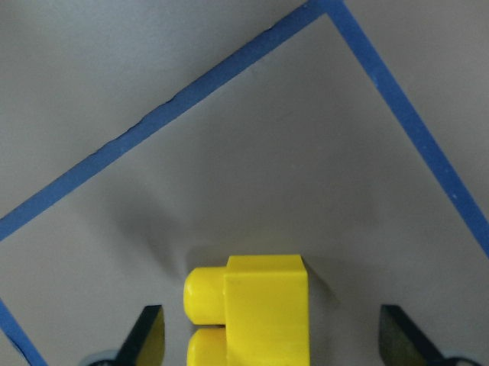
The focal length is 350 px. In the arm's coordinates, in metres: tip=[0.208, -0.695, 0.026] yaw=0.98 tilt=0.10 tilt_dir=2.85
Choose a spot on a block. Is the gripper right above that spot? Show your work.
Block: pixel (256, 306)
Going straight down, the gripper lands at: (274, 311)
Offset right in the picture: about -0.007 m
Offset up in the picture: about 0.004 m
Picture right, in the arm's axes = (cos(yaw), sin(yaw)) = (cos(0.98), sin(0.98)) = (0.557, 0.830)
Picture up, in the arm's axes = (-sin(yaw), cos(yaw)) = (-0.830, 0.557)
Move = offset right * picture right + offset up * picture up = -0.007 * (0.557, 0.830) + 0.004 * (-0.830, 0.557) = (-0.007, -0.004) m
Target = tip + move = (0.208, -0.695) + (-0.007, -0.004) = (0.201, -0.699) m
Length of the move = sqrt((-0.007)^2 + (-0.004)^2) = 0.008 m
Lined up (within 0.02 m)? 0.008 < 0.02, so yes
